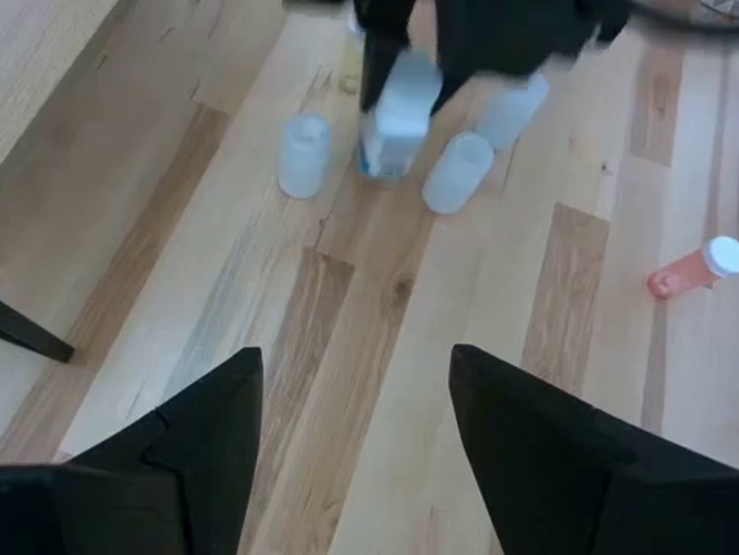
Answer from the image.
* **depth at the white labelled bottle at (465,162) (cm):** 33.2
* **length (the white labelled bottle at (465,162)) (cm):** 6.3
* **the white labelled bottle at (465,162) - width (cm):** 3.2
